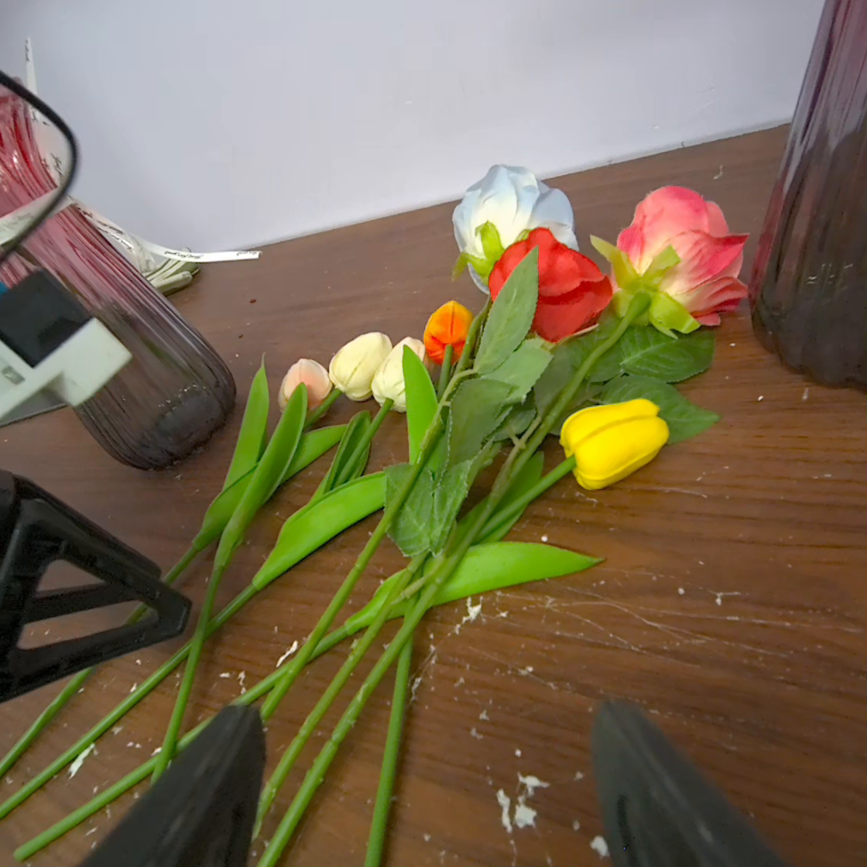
1. Suppose the picture is rotated 270 degrees clockwise. Is the yellow tulip located at x=613, y=437 then in the bottom or top half?
top
2. To push the yellow tulip located at x=613, y=437 off the farther of the photo's left and right edges, which side of it do I poke, left or right?
right
